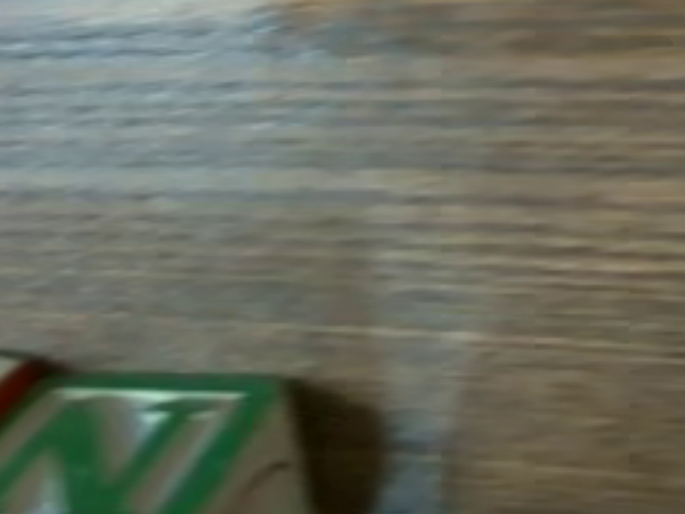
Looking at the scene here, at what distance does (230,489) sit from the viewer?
8.9 cm

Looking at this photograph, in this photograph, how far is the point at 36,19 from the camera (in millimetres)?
92

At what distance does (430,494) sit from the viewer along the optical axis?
10.1 cm

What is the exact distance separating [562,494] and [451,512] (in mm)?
13

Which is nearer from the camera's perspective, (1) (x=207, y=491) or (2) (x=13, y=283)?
(1) (x=207, y=491)

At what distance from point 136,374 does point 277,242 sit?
0.97 inches

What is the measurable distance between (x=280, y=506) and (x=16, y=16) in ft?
0.176

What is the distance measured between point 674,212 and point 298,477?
0.047 metres

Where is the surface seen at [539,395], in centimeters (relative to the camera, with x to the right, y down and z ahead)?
(1.9, 1.4, 9.2)

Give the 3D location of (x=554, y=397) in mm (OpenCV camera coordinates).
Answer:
(21, 14, 92)

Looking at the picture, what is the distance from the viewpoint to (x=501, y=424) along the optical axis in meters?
0.095

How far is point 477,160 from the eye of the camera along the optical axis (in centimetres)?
8.4

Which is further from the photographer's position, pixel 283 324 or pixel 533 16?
pixel 283 324

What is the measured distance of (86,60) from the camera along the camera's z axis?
0.092m

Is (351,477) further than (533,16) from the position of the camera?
Yes

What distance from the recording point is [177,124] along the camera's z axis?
92 mm

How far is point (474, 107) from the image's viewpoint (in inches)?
3.24

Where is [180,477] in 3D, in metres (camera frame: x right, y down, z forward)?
(-0.014, 0.020, 0.088)

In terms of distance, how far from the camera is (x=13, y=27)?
93mm

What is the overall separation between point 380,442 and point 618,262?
0.106 feet
